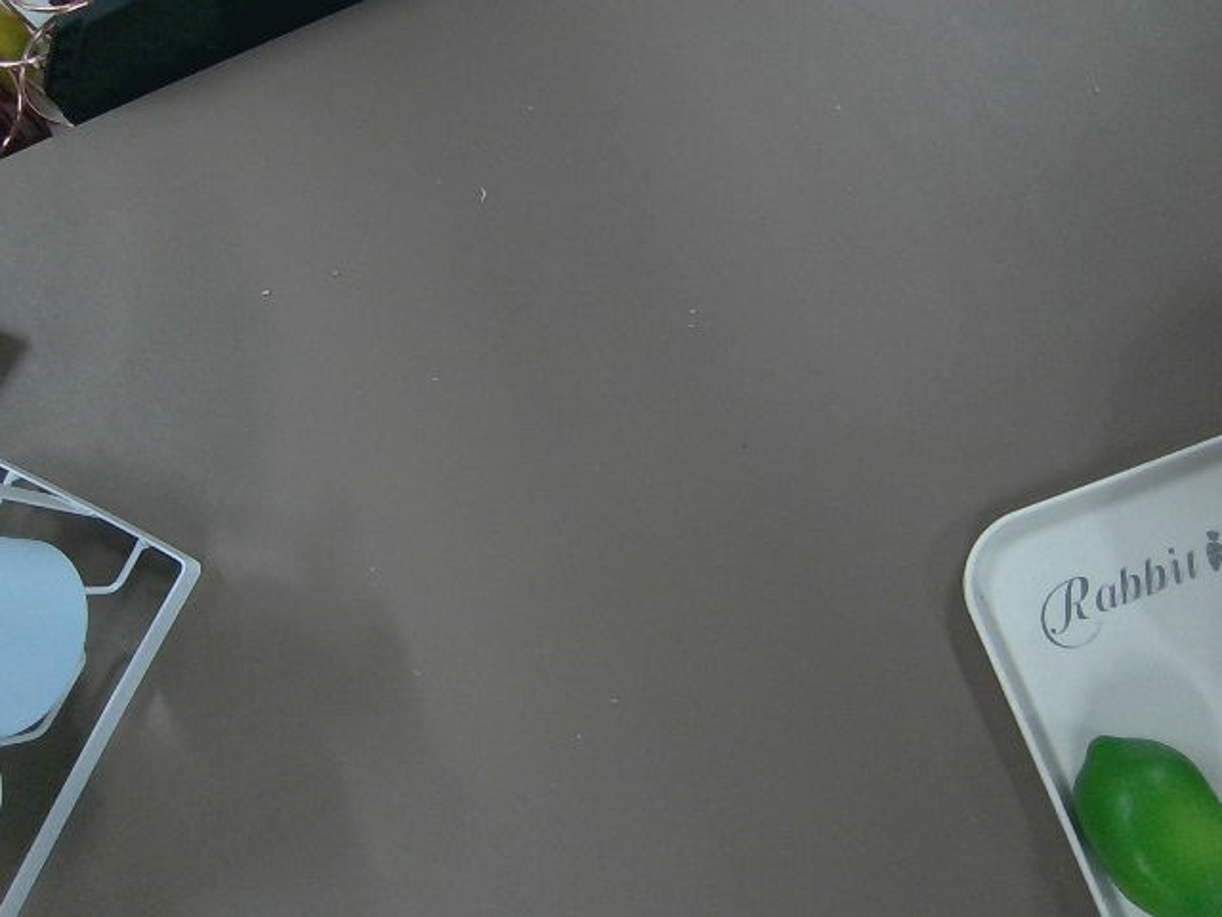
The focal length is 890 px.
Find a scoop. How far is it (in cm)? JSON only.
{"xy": [44, 610], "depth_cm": 32.2}
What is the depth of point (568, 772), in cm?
39.2
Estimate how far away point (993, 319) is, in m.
0.415
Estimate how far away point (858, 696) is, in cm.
38.8
